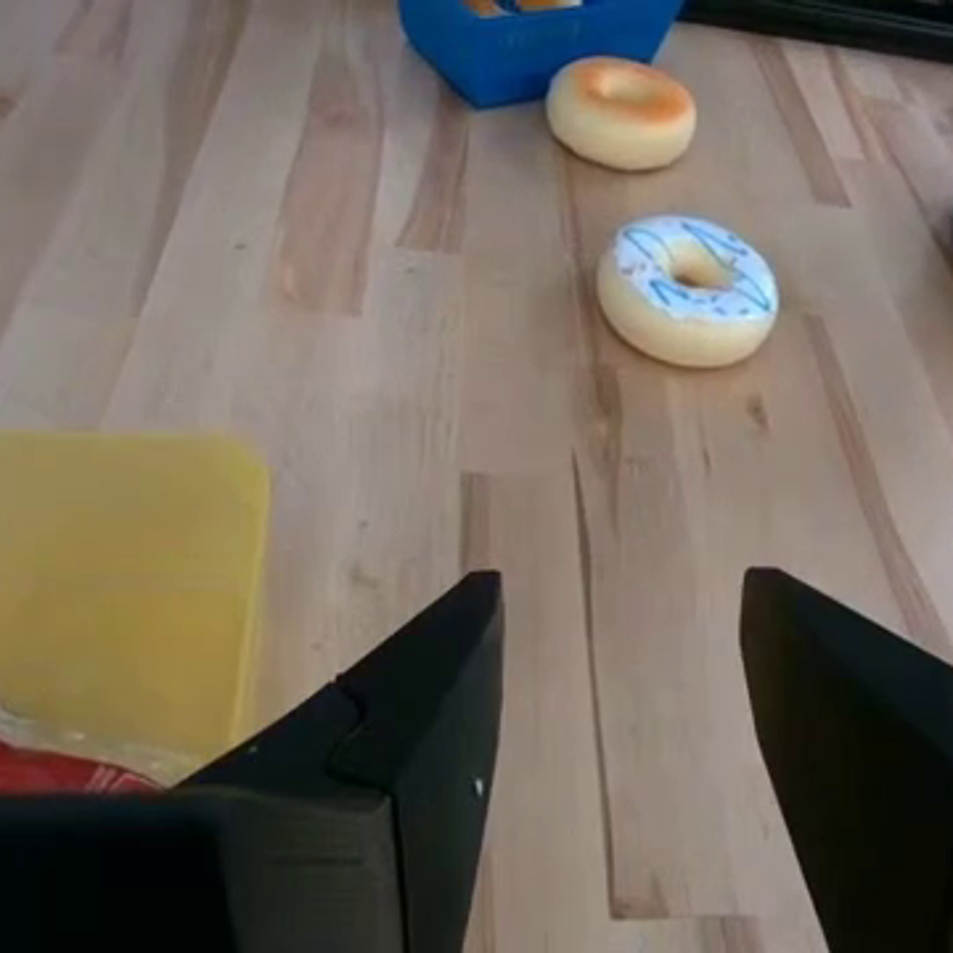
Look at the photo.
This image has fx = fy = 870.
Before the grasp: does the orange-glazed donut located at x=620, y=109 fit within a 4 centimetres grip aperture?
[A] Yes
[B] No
[B] No
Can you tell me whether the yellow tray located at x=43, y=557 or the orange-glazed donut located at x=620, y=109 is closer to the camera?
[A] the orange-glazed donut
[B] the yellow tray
[B] the yellow tray
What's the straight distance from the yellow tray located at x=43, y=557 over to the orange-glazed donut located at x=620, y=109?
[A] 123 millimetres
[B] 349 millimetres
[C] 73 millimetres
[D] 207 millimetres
[B] 349 millimetres
